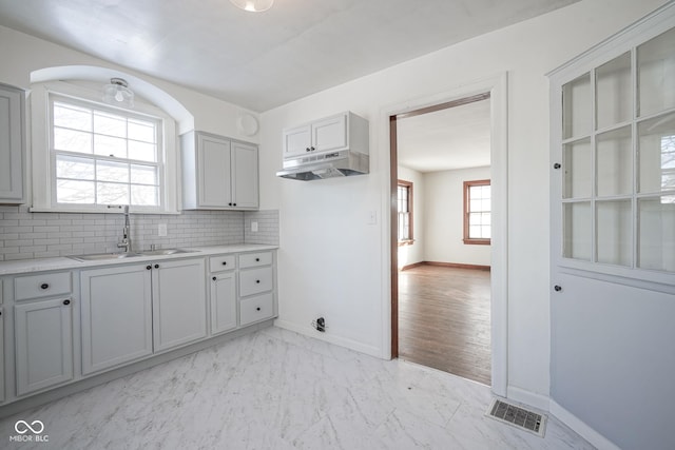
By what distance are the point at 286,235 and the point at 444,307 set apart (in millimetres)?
2522

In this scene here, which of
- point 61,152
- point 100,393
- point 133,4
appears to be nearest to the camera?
point 133,4

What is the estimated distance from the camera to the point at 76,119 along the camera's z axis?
2840 millimetres

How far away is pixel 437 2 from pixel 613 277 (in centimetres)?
188

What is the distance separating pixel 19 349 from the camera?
2016mm

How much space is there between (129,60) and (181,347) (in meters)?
2.56

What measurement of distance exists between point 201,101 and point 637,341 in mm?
3943

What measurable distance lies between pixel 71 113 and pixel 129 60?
769mm

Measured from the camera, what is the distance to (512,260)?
2.17 meters

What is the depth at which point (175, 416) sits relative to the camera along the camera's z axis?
200 centimetres

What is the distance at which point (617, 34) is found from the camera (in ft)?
5.13

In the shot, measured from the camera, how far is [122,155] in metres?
3.14

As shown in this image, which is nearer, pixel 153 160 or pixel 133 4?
pixel 133 4

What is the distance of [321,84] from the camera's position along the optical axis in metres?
3.11

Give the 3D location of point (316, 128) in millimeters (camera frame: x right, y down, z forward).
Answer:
(-190, -894, 2865)

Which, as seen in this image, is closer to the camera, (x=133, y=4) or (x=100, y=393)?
(x=133, y=4)

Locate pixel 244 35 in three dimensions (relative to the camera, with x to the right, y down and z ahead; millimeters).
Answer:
(-684, -1391, 2277)

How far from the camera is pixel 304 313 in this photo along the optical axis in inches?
137

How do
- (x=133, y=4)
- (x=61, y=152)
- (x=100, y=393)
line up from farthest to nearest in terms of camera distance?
(x=61, y=152), (x=100, y=393), (x=133, y=4)

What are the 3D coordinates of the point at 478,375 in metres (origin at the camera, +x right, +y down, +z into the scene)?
(1.13, 1.21, 2.50)

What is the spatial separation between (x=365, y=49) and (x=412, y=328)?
9.54ft

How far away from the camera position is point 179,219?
3461 millimetres

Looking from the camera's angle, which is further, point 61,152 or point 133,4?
point 61,152
